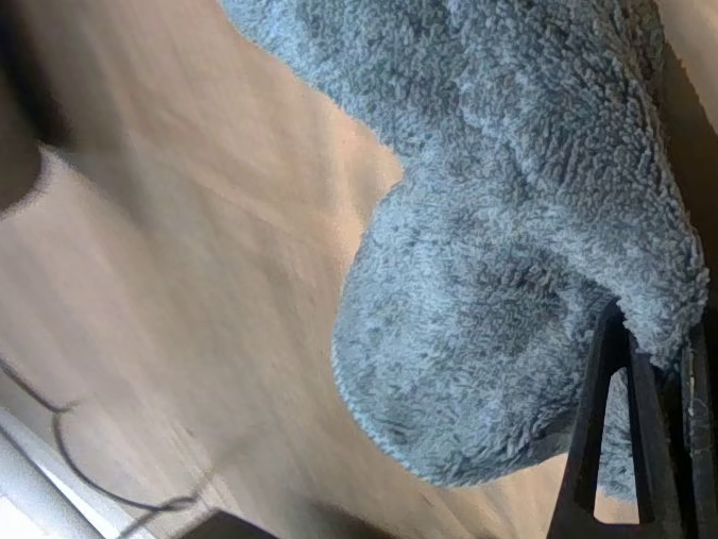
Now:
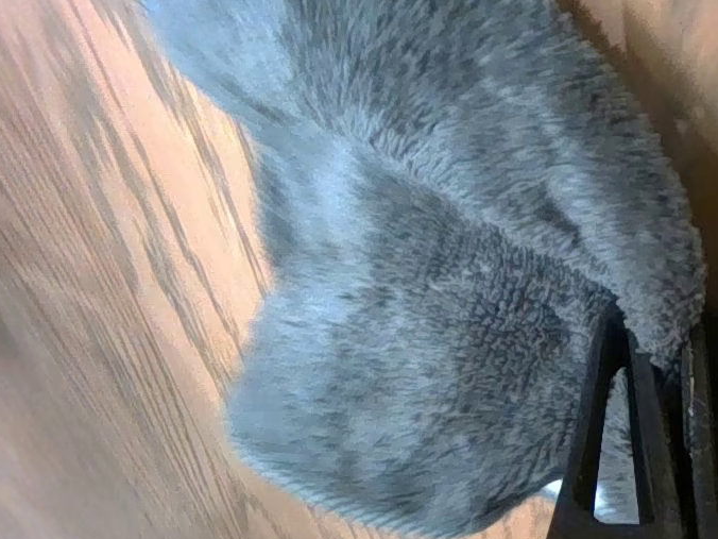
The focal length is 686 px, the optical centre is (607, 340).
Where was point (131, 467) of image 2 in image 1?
[273, 374]
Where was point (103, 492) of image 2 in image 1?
[235, 390]
